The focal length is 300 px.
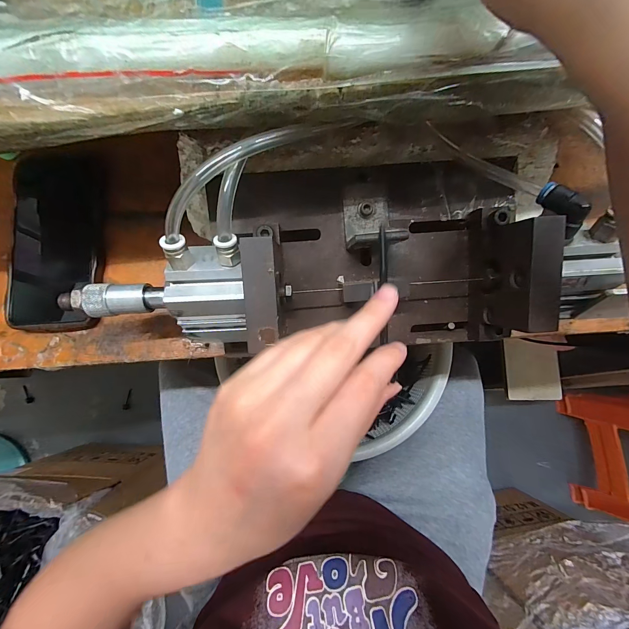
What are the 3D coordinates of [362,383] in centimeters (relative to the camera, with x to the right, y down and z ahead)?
(2.1, 3.0, 12.7)

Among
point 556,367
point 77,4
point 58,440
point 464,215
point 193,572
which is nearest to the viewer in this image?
point 193,572

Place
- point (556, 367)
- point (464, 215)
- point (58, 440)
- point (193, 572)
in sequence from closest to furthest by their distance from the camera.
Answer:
1. point (193, 572)
2. point (464, 215)
3. point (556, 367)
4. point (58, 440)

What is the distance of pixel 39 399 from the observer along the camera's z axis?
955mm

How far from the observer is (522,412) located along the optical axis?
1.02 meters

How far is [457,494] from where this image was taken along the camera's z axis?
0.36 meters

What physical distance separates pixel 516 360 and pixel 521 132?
0.72 m

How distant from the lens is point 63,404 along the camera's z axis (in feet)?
3.19

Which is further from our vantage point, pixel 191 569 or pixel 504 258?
pixel 504 258

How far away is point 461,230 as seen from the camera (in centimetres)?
24.7

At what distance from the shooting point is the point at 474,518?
13.93 inches

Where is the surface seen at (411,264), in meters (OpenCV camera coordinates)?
(0.081, -0.041, 0.249)

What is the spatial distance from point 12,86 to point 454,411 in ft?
1.72

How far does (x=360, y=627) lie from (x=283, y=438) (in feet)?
0.66

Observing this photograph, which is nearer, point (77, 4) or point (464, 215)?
point (77, 4)

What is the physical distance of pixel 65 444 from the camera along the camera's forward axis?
96.3 centimetres

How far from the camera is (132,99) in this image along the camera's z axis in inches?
6.09

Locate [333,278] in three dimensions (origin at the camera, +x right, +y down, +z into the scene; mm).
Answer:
(16, -30, 248)

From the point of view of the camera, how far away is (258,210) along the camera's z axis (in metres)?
0.25

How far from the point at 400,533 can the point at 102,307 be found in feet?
1.22

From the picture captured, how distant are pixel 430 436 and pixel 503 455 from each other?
84.3 centimetres

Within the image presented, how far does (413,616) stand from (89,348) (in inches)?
13.07

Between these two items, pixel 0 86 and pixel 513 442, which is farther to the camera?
pixel 513 442
